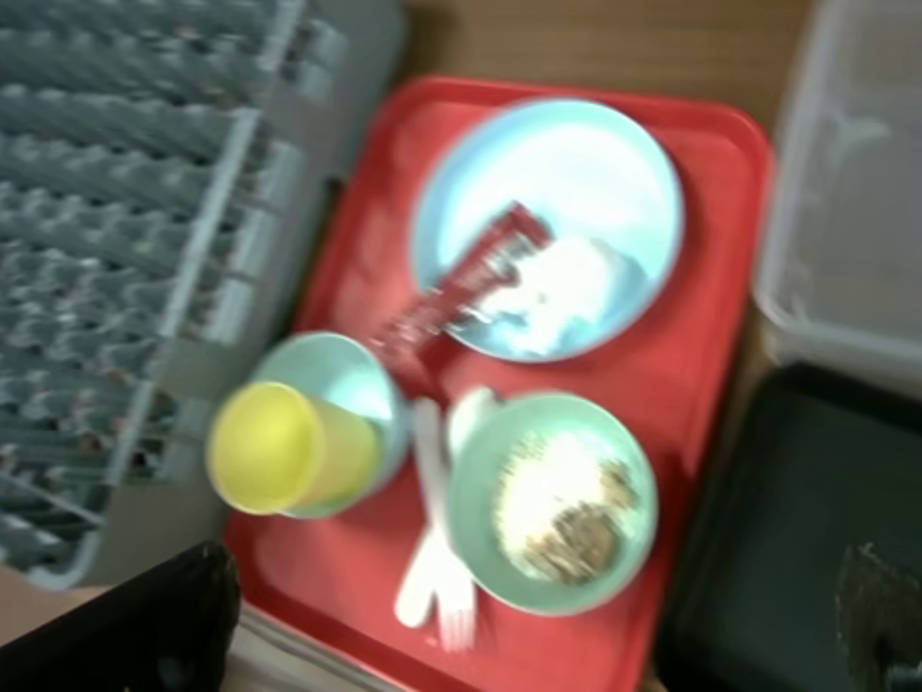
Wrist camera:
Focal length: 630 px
Operator: I need the distance between the fingertips and the white scrap at 571,289. Use centimeters. Tell me briefly.
Robot: About 32.6 centimeters.
Operator: The plate at 581,162 within 89 centimeters of the fingers' ends? (Y/N)
Robot: Y
Operator: For the next grasp on the wrapper at 467,289, shift left or shift right? Tell me briefly.
Robot: Should be left.
Operator: Forward distance along the tool axis, fingertips to the wrapper at 467,289 in centimeters? Tell me briefly.
Robot: 31.7 centimeters ahead.
